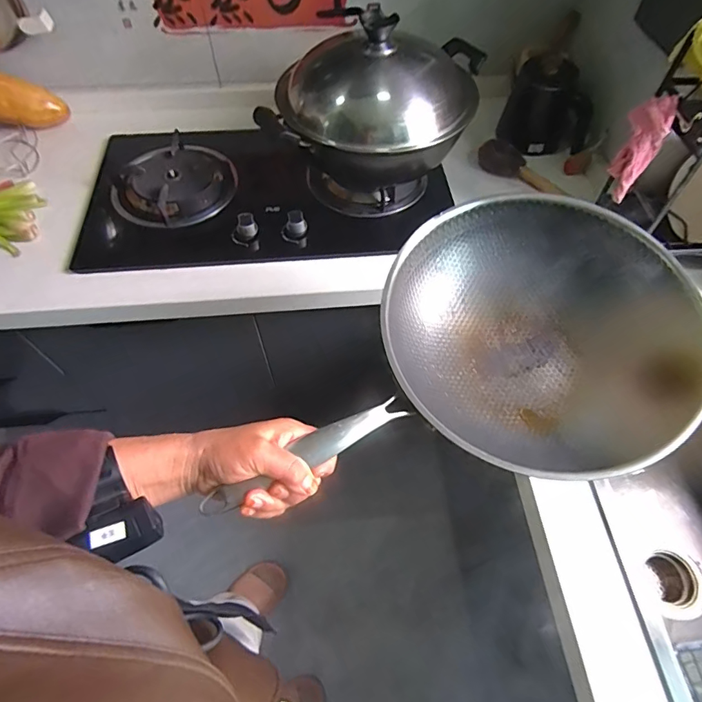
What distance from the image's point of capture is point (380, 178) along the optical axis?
0.82 metres

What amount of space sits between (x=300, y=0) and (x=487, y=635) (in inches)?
58.20

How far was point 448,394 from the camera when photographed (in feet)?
1.72

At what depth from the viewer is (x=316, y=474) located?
411mm

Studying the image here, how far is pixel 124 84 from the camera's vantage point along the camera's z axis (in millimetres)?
1057

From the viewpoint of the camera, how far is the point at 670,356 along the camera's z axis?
18.10 inches

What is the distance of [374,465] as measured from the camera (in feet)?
4.40

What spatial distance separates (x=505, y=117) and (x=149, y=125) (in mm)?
826

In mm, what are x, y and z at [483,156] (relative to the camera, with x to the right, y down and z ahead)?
(287, -420, 981)

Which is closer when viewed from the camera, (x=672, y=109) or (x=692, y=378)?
(x=692, y=378)

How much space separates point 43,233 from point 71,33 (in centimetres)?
46.1

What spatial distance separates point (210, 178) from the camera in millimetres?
886

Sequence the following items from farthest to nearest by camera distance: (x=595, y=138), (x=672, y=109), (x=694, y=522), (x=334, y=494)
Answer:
(x=334, y=494) → (x=595, y=138) → (x=694, y=522) → (x=672, y=109)

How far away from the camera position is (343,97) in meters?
0.75

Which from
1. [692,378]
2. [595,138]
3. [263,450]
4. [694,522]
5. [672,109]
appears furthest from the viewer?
[595,138]

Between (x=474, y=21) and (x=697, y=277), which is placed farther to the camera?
(x=474, y=21)

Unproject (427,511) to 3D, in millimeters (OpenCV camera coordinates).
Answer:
(215, 448, 1278)

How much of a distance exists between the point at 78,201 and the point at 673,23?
1115mm

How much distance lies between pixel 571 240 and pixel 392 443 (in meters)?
0.91

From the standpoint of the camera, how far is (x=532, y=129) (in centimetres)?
97.4

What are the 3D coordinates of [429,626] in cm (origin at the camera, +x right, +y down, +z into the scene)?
(19.8, 69.4, 115.4)

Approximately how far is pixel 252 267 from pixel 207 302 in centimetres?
10.4

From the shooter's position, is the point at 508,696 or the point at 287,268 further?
the point at 508,696
